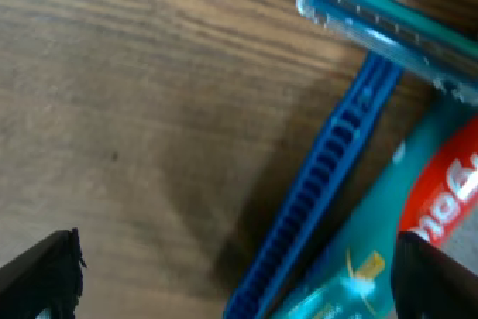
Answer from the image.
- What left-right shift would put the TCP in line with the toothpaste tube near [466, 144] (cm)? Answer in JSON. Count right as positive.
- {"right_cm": 5.2}
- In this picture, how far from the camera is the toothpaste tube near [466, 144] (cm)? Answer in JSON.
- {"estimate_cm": 10.4}
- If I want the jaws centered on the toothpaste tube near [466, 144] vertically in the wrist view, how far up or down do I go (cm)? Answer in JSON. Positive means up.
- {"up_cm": 1.6}
